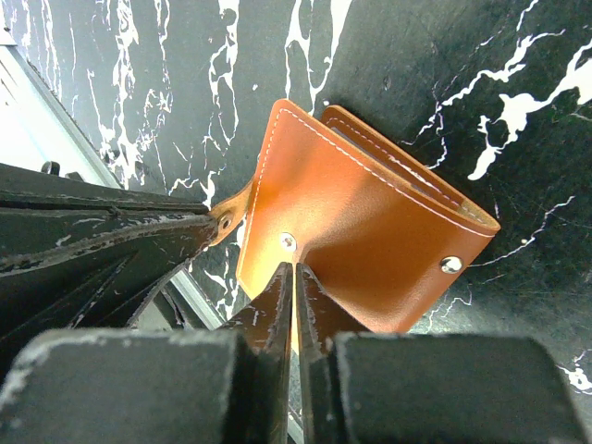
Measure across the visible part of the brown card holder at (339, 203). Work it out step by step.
Real size ~ 8.1 cm
Opposite edges: (255, 172), (435, 301)
Size in the image = sqrt((435 - 255)**2 + (301 - 172)**2) = 221 px
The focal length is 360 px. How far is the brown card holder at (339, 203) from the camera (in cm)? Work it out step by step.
Distance from the camera = focal length * real size / size in the image = 360 * 8.1 / 221 = 13.2 cm
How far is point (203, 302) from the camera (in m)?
0.252
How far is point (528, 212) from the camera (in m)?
0.100
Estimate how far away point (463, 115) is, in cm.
10.4
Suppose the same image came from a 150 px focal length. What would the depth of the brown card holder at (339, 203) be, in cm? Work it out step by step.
Distance from the camera = focal length * real size / size in the image = 150 * 8.1 / 221 = 5.5 cm
